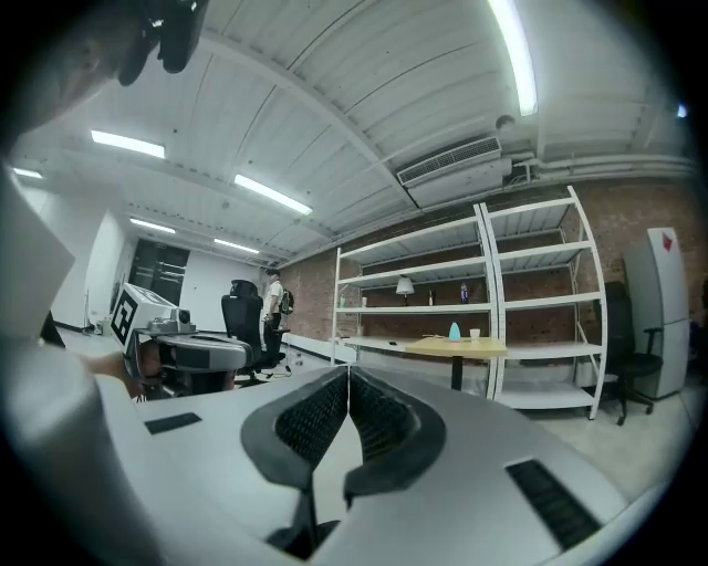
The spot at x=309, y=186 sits 93 inches from the camera.
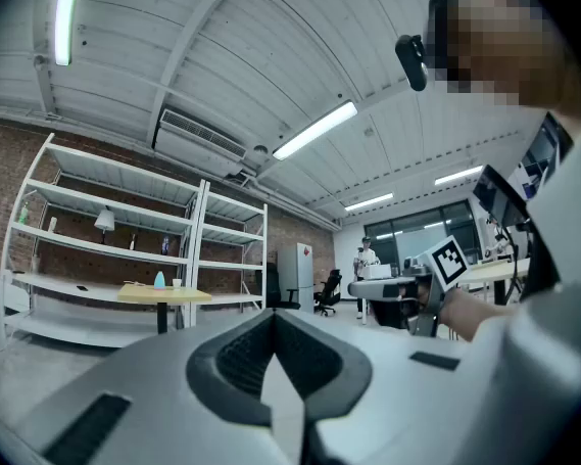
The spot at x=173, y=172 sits 74 inches from the camera.
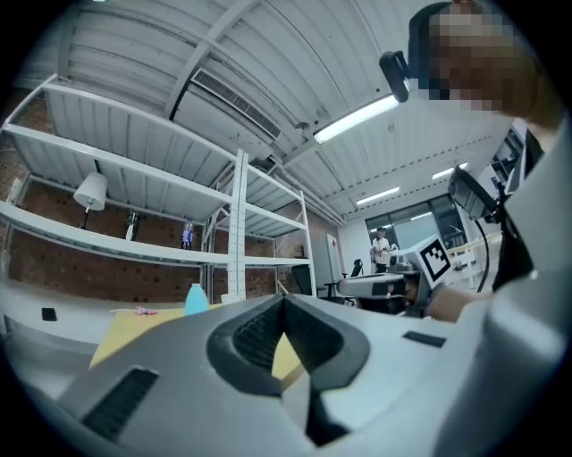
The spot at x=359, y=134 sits 70 inches from the camera.
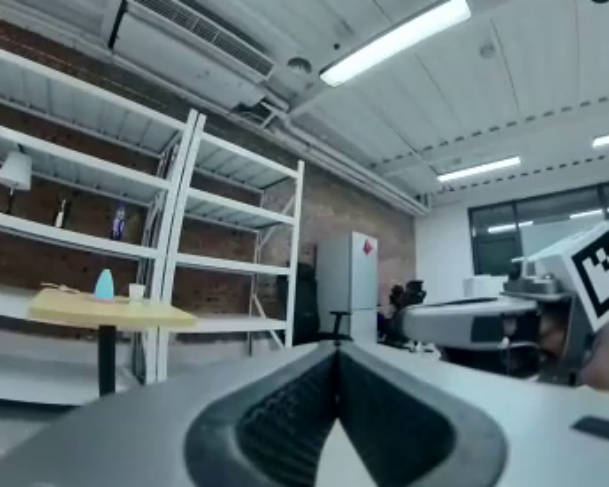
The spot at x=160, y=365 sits 56 inches from the camera.
